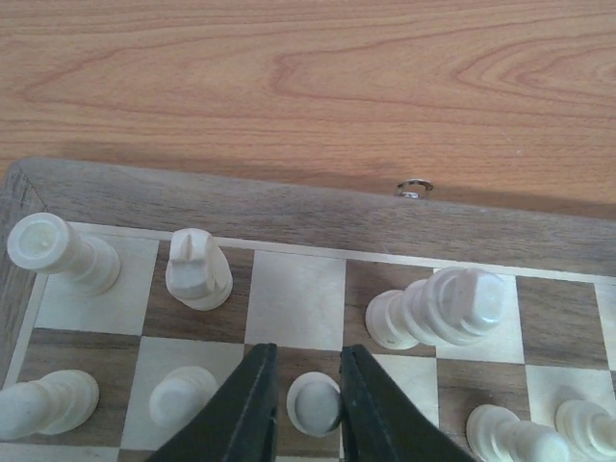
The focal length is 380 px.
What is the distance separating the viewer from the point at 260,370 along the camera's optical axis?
0.076 m

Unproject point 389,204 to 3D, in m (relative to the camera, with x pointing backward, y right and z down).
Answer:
(-0.135, 0.030, -0.010)

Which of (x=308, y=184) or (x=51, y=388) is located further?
(x=308, y=184)

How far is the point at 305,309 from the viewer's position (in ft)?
0.393

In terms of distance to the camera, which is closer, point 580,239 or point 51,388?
point 51,388

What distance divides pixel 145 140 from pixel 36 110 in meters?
0.047

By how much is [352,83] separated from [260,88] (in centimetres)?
4.4

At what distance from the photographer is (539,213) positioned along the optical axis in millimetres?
141

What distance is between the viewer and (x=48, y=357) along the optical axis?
0.106m

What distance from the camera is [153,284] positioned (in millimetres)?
116

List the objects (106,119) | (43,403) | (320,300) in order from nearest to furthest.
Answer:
(43,403) < (320,300) < (106,119)

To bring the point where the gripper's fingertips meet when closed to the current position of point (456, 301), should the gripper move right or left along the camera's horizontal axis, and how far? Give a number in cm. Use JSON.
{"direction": "right", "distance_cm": 2.8}

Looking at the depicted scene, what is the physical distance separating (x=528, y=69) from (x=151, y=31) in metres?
0.191

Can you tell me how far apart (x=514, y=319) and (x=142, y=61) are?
0.607 ft

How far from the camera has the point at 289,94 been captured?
0.568ft

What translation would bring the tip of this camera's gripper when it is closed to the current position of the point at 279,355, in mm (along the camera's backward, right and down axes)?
(-19, -9, 3)

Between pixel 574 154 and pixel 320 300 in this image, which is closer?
pixel 320 300

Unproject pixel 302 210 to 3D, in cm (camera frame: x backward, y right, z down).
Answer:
(-13.0, -0.1, -0.7)

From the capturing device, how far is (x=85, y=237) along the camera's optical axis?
110mm

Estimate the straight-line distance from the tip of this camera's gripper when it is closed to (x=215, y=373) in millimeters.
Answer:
33

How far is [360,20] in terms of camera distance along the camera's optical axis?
0.630 feet

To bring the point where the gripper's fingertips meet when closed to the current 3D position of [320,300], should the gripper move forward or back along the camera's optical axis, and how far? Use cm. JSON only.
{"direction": "forward", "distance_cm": 2.6}

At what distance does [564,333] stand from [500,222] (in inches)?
1.69

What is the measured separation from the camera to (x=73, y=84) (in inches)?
6.37

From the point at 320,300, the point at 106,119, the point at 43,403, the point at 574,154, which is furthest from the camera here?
the point at 574,154

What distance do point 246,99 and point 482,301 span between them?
0.449 ft

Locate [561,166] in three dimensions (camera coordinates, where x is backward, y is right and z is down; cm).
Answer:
(-17.9, 12.4, -3.1)
